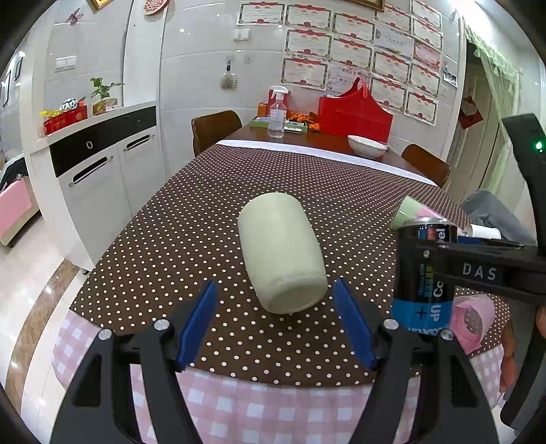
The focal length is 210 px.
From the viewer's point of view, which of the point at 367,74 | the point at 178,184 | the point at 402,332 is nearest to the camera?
the point at 402,332

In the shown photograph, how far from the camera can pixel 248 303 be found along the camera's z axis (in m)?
0.204

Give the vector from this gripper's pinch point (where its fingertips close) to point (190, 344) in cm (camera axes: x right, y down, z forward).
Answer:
(-3.4, 1.2, -6.0)

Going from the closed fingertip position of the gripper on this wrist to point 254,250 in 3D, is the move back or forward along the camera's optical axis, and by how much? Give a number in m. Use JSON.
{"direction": "forward", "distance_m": 0.055}

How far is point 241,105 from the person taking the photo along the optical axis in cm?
115.8

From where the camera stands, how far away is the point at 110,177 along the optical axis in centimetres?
87.4

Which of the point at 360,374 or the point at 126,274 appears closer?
the point at 360,374

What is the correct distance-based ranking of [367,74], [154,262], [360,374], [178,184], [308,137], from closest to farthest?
[360,374]
[154,262]
[178,184]
[308,137]
[367,74]

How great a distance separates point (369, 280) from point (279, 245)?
0.465 feet

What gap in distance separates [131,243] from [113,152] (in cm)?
102.2

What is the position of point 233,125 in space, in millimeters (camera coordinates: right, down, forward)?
(-208, -518, 952)

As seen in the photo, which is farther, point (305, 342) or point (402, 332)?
point (305, 342)

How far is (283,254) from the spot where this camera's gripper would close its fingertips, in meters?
0.044

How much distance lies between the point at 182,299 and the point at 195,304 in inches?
5.05

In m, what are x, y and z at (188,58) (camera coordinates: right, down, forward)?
(-0.561, -1.112, 0.952)

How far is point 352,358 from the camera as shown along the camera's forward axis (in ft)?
0.521

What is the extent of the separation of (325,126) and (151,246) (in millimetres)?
1080

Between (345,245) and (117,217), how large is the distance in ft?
4.106

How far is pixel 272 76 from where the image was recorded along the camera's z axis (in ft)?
3.402

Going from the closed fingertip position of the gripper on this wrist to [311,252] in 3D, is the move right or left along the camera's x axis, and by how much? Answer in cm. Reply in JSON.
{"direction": "right", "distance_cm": 3.2}

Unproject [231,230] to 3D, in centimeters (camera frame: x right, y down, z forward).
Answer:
(-6.1, 0.2, 29.8)

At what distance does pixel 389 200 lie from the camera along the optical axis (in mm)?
436

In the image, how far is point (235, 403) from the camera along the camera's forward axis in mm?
121

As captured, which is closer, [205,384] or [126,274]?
[205,384]

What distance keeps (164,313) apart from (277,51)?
1382 mm

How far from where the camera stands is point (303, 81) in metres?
1.044

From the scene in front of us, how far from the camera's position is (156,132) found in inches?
48.28
